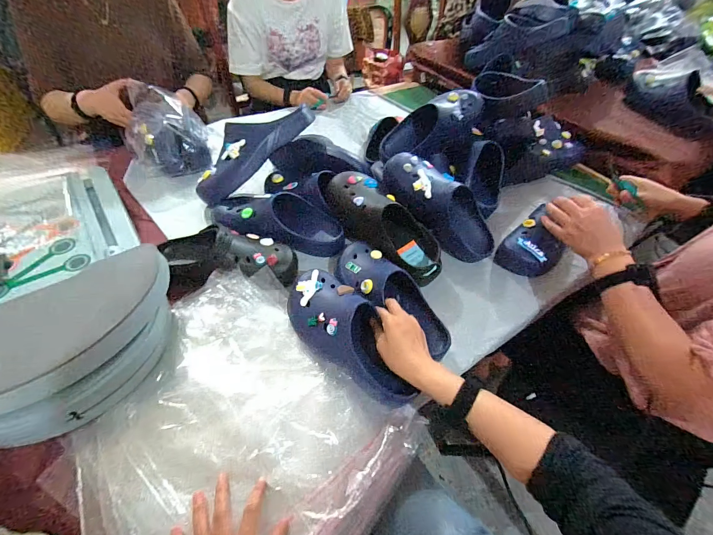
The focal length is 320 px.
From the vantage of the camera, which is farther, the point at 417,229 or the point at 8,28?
the point at 8,28

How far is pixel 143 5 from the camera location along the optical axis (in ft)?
2.835

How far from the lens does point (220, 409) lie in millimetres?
441

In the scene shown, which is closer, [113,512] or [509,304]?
[113,512]

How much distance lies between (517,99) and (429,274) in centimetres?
43.5

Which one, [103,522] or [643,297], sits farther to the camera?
[643,297]

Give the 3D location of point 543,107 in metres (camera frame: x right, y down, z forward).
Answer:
(0.524, -0.449, 0.904)

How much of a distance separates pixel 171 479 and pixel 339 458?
0.682 ft

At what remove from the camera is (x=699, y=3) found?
117.5 cm

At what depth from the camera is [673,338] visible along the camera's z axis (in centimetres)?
43.1

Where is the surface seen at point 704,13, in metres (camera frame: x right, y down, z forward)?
(1.255, -0.916, 1.162)

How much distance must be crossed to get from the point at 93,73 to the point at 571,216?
1.244 metres

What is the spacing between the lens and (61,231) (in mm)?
568

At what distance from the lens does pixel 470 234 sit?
2.093 feet

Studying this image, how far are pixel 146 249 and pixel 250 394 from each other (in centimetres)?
27.6

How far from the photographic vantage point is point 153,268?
1.615ft

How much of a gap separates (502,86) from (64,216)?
0.958m

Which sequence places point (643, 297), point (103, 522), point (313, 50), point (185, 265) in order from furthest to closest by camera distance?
point (313, 50), point (185, 265), point (643, 297), point (103, 522)

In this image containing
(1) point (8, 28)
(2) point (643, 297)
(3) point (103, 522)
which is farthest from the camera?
(1) point (8, 28)

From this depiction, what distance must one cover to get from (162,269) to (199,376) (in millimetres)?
176

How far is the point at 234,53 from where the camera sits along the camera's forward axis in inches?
40.71

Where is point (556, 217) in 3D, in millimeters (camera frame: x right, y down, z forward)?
(349, -87, 563)

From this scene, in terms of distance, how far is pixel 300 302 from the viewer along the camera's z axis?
1.680ft
